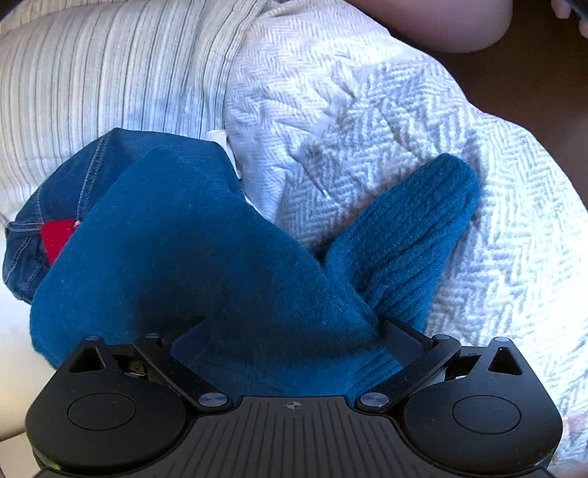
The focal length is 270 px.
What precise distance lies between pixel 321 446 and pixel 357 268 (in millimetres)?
128

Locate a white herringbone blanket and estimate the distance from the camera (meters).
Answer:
[368,121], 0.163 meters

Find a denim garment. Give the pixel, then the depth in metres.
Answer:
[55,206], 0.192 metres

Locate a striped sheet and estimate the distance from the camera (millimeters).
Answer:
(103,74), 173 millimeters

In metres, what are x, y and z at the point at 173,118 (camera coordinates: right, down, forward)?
(-0.116, -0.144, 0.241)

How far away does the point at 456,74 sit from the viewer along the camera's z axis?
142mm

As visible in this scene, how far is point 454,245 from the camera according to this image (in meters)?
0.138

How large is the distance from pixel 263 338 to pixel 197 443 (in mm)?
104

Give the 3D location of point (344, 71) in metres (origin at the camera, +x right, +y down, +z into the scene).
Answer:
(0.040, -0.127, 0.153)

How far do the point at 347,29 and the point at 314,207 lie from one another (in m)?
0.149

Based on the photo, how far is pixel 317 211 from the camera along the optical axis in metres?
0.209

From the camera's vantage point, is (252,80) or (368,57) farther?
(252,80)

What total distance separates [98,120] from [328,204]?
24.4 cm

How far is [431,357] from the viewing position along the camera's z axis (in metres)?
0.075

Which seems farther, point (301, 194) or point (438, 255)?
point (301, 194)

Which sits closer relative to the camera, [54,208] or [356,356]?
[356,356]

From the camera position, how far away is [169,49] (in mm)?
178

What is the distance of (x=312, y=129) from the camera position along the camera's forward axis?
7.45 inches

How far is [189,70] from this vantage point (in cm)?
20.3

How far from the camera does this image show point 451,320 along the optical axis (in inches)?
5.92
